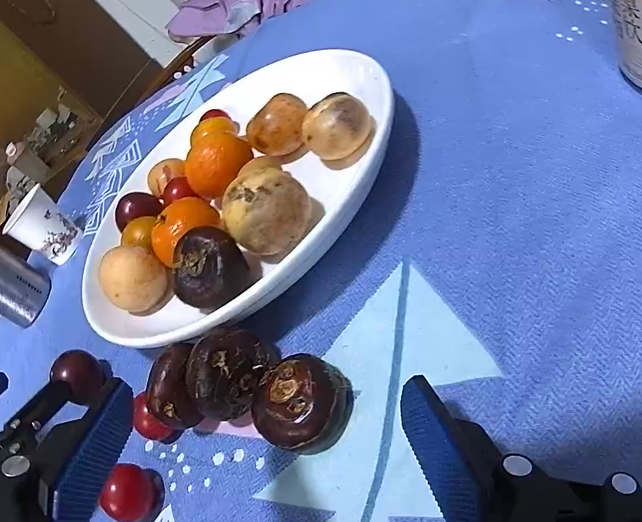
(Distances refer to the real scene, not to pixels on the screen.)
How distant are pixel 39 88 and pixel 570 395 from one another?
1805 millimetres

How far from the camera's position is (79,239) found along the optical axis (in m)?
0.429

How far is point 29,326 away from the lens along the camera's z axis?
1.263 ft

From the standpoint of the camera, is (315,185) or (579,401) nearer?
(579,401)

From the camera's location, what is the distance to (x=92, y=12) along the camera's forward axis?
108.6cm

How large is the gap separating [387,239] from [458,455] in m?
0.131

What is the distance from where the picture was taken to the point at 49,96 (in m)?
1.298

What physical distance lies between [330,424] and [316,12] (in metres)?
0.460

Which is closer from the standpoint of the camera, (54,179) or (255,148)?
(255,148)

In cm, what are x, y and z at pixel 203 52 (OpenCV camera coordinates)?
(-36.8, -69.5, 120.0)

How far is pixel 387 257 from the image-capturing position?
0.643ft

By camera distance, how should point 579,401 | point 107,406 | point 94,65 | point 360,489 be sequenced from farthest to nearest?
1. point 94,65
2. point 360,489
3. point 579,401
4. point 107,406

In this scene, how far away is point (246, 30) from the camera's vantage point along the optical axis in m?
0.965

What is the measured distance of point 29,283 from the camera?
0.382m

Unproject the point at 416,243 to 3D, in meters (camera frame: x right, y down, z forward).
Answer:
(0.046, -0.008, 0.192)

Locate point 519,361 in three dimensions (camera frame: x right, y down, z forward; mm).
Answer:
(75, 36, 138)

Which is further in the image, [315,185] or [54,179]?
[54,179]

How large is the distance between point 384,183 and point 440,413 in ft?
0.493

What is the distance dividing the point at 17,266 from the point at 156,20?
123.4 centimetres

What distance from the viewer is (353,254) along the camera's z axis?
0.207 meters

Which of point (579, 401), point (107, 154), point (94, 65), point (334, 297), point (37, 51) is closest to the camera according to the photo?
point (579, 401)

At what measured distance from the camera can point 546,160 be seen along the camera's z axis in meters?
0.179

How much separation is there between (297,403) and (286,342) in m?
0.048
